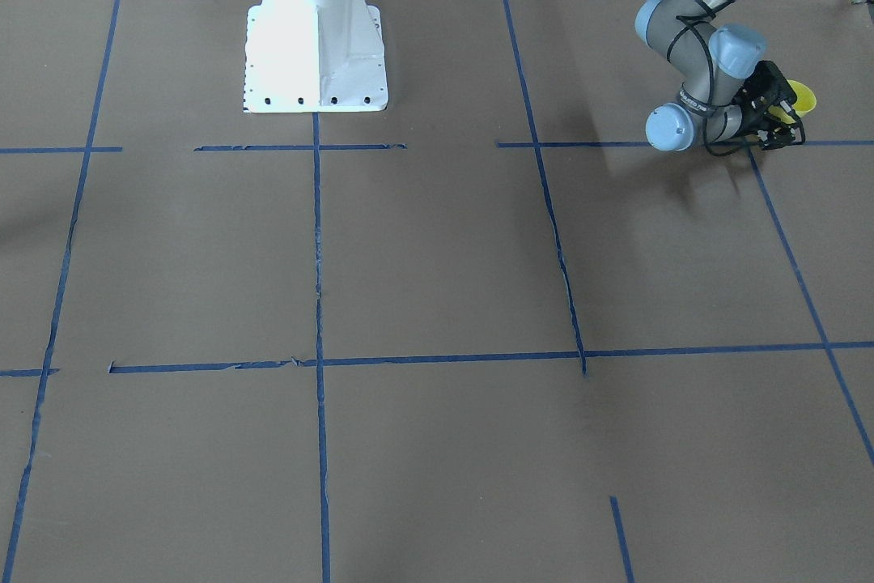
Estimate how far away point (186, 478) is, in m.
0.758
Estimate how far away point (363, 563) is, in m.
0.726
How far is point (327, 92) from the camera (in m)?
1.025
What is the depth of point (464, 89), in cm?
106.4
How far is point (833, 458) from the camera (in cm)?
81.0
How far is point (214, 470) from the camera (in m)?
0.765
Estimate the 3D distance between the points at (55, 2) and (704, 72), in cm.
118.3
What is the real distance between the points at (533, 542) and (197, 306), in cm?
58.5
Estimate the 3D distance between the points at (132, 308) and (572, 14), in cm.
103.8
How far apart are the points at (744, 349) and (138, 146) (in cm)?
104.8
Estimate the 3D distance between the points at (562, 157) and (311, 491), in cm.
71.9
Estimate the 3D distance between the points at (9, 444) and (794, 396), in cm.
114.1
